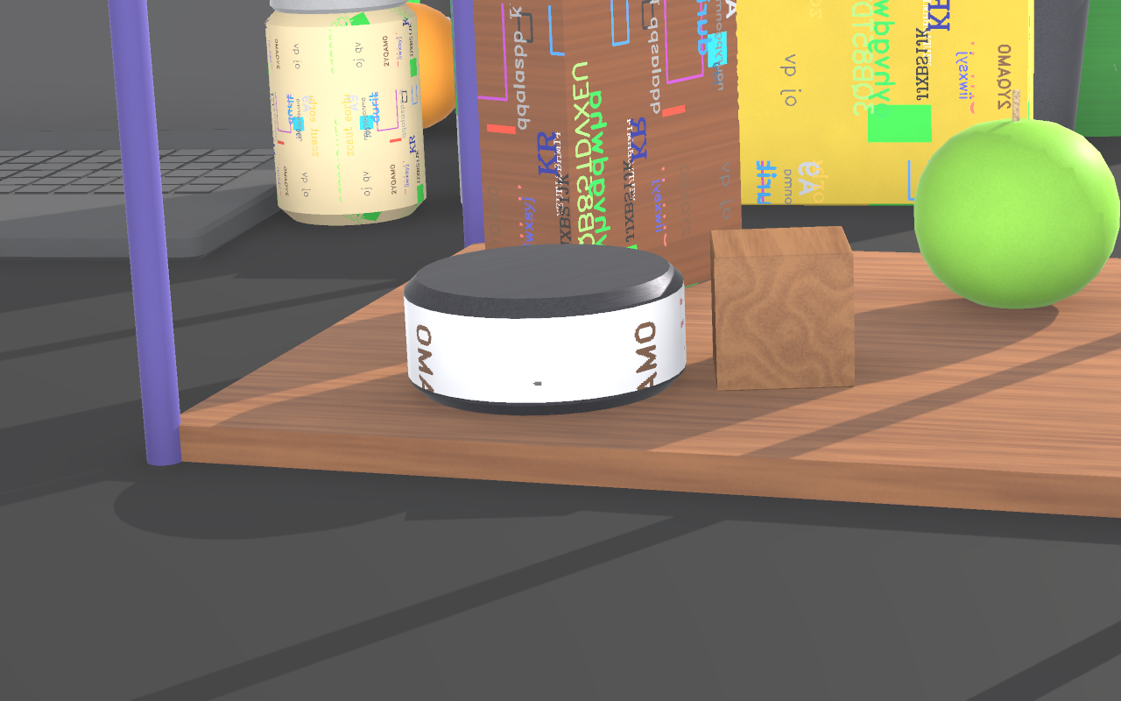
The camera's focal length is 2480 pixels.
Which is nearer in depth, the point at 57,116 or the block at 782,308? the block at 782,308
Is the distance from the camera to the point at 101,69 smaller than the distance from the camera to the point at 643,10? no
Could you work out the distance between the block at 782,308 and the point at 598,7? 0.143 meters
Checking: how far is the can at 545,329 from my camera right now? 0.711 meters
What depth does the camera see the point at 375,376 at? 0.774 meters
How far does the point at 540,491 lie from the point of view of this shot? 0.687 meters
